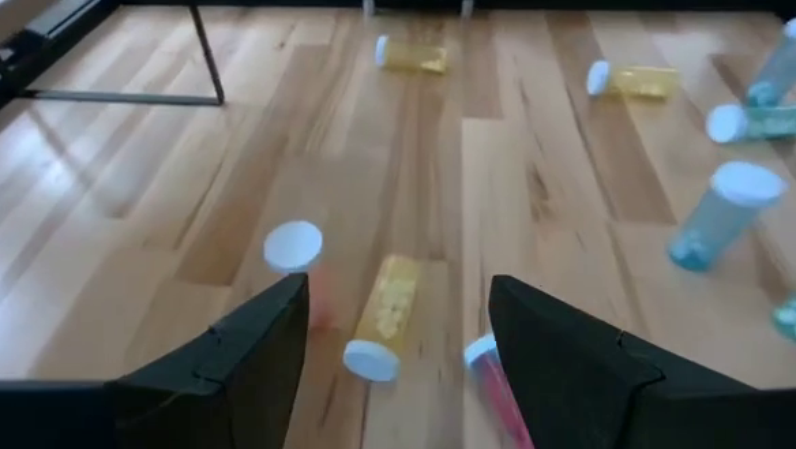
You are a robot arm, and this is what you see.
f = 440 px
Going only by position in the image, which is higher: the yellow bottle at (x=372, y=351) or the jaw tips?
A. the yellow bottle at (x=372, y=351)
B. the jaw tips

B

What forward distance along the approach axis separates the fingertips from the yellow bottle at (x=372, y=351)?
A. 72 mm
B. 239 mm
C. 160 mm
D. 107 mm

A

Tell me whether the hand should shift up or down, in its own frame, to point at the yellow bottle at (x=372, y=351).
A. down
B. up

A

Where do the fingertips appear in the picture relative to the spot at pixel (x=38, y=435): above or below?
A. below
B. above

B

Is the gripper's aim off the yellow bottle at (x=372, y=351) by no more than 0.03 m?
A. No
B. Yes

A

